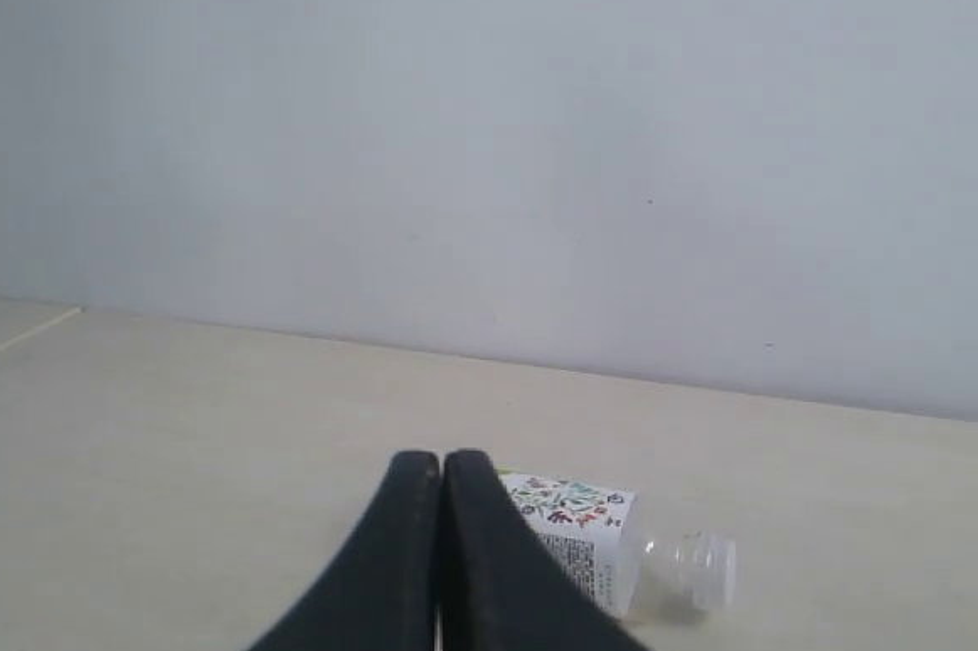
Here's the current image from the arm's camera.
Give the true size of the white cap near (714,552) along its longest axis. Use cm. approximately 4.0 centimeters
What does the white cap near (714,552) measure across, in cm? approximately 2.4 centimeters
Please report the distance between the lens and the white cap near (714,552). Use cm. approximately 46.4 centimeters
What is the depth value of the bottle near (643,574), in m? approximately 0.520 meters
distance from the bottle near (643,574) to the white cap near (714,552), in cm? approximately 6.9 centimeters
